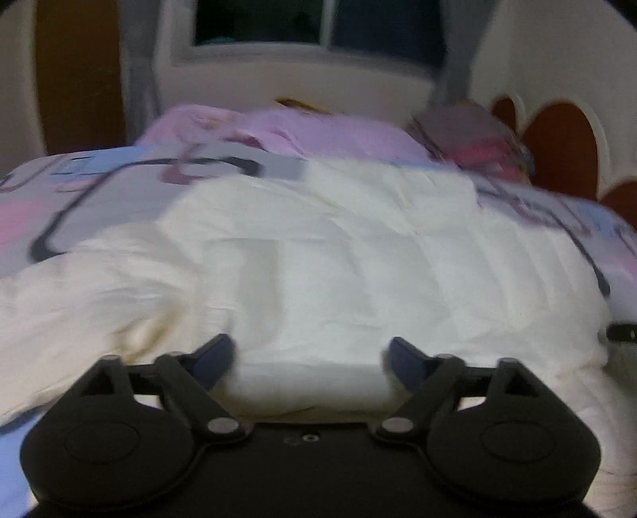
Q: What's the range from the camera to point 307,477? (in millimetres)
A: 47 mm
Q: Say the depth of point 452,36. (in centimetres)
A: 117.1 cm
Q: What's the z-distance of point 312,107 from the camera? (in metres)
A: 1.283 m
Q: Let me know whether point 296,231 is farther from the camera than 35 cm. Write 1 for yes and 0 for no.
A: 0
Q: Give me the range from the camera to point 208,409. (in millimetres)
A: 66 mm
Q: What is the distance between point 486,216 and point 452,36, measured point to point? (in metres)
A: 1.655 m
